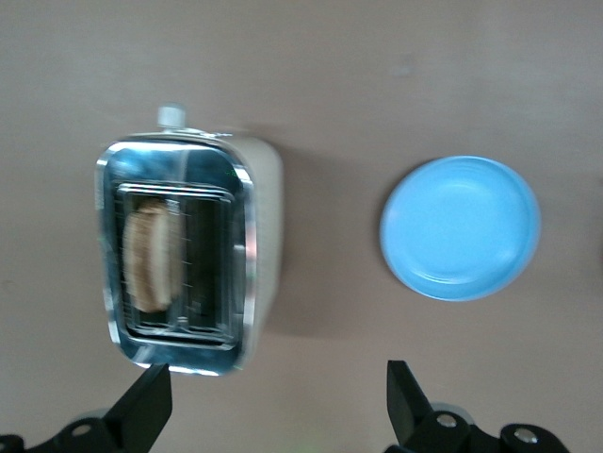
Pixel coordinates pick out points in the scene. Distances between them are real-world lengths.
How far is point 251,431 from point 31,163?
21.64 inches

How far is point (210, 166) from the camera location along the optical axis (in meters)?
0.33

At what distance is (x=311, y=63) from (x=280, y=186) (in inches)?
6.37

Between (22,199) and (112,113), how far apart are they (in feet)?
0.67

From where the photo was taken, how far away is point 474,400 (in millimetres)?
572

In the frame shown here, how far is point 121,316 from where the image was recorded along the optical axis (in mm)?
370

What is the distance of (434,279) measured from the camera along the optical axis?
0.52 metres

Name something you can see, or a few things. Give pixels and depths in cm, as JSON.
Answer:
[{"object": "slice", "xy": [152, 257], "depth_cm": 31.4}]

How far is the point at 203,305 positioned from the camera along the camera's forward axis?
37.5cm

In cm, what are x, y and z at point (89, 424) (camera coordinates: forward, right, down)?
(10.4, -6.2, 5.6)

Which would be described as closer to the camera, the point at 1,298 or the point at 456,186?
the point at 456,186

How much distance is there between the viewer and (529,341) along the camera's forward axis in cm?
53.9

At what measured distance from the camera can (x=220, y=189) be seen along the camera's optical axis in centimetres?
33.1

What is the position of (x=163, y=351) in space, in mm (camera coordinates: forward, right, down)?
(384, -149, 128)

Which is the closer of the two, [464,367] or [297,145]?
[297,145]

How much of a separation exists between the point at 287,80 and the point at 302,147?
0.288ft

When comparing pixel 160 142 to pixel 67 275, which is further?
pixel 67 275

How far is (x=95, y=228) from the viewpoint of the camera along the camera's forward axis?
0.55 metres
